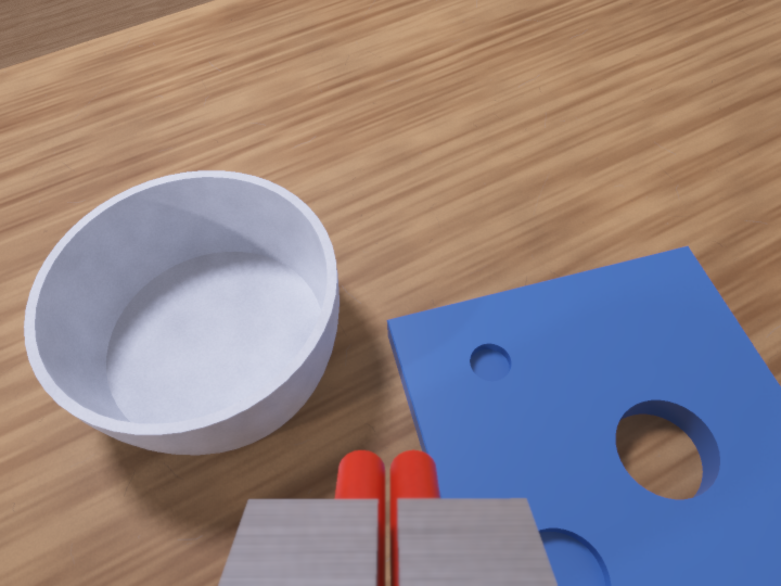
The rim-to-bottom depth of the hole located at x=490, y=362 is 0.2 in.
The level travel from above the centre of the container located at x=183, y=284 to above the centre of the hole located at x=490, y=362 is 4.4 in.
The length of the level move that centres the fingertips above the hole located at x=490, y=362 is 3.2 in.
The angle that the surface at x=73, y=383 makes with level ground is 83 degrees.
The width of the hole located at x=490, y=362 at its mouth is 0.6 in.
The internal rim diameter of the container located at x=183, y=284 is 4.1 in.
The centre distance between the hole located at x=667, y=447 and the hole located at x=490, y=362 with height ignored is 2.7 in.
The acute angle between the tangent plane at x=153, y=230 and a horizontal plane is 82 degrees.
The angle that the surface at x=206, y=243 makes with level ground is 75 degrees.
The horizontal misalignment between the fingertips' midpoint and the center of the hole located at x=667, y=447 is 4.0 in.
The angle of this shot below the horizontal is 58 degrees.
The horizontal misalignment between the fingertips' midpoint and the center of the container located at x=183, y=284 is 4.6 in.
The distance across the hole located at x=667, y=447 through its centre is 1.4 in.
